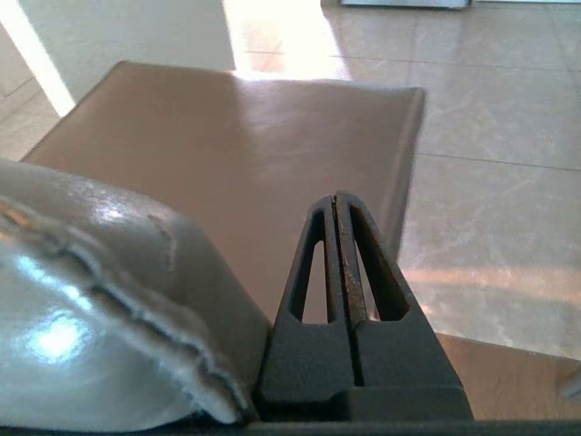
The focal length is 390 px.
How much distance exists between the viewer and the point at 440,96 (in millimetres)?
1434

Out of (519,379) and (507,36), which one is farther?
(507,36)

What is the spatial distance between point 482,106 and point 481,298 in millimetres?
792

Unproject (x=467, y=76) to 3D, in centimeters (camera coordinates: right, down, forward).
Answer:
(69.8, -55.5, 150.0)

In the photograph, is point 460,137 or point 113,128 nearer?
point 113,128

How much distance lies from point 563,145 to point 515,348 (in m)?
0.742

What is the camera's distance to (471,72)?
4.973ft

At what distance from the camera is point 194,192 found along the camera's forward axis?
337 mm

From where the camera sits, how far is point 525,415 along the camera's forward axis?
735 millimetres

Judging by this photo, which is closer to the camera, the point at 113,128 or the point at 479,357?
the point at 113,128

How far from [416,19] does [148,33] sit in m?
1.592

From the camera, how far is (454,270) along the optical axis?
3.128ft

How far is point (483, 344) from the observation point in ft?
2.726

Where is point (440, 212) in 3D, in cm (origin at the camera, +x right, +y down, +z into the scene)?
(42.2, -1.6, 107.5)

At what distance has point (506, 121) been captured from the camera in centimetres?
130.2

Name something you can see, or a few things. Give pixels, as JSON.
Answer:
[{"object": "seat", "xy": [229, 152]}]

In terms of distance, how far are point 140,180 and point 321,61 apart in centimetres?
150.7

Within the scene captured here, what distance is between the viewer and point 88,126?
15.22 inches
